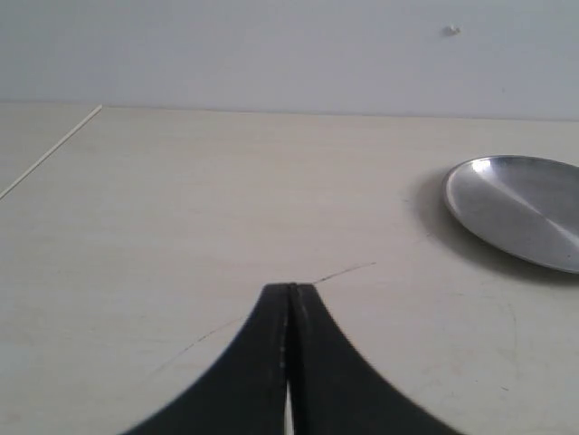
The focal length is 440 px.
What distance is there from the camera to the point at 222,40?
0.633 meters

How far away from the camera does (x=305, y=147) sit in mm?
591

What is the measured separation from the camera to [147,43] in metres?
0.646

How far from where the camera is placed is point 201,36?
63.2 centimetres

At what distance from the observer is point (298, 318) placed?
9.5cm

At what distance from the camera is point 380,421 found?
0.061 meters

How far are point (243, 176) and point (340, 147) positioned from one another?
0.471 ft

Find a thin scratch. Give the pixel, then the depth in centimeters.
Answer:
[347, 270], 39.2 centimeters

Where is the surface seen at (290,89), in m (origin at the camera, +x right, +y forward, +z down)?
(0.004, 0.667, -0.161)

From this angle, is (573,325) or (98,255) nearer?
(573,325)

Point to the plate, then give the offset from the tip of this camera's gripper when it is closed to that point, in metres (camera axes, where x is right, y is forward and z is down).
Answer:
(520, 208), offset (0.239, 0.346, -0.020)

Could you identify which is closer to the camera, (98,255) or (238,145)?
(98,255)

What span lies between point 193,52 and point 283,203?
303mm

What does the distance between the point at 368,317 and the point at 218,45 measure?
0.454 m

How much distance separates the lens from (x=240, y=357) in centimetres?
8.0

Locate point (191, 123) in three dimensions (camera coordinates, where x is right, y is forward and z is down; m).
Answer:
(-0.142, 0.656, -0.108)

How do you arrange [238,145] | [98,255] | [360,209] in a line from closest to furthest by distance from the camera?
[98,255], [360,209], [238,145]

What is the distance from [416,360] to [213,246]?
0.203 metres

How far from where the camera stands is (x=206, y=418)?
0.061 m
